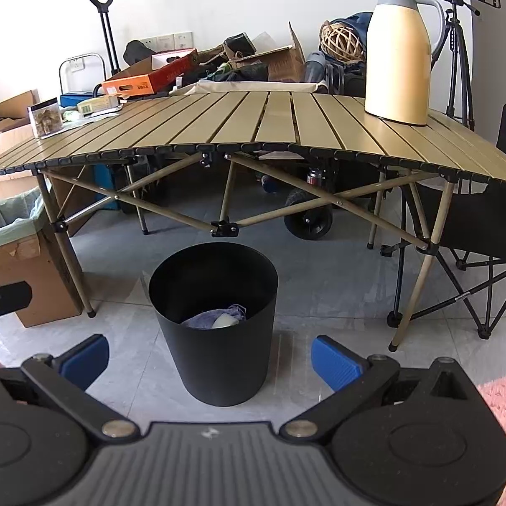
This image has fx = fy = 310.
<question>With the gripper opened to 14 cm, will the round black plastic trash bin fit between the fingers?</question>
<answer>no</answer>
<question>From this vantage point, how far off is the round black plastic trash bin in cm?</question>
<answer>The round black plastic trash bin sits 45.6 cm from the camera.</answer>
